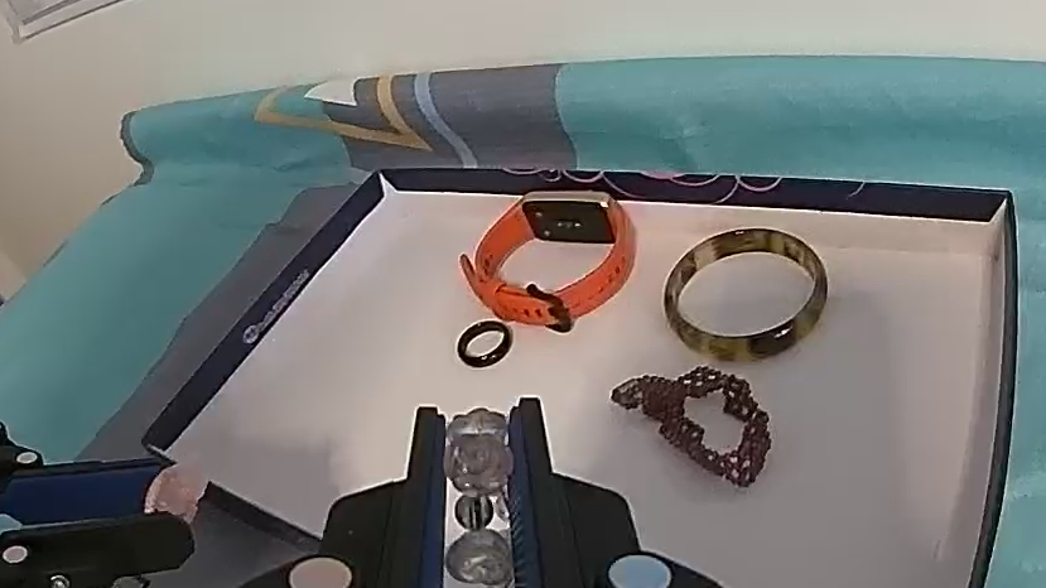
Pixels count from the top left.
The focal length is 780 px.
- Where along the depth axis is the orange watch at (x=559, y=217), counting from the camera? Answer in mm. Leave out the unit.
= 331
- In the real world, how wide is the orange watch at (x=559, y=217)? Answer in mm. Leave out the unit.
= 69
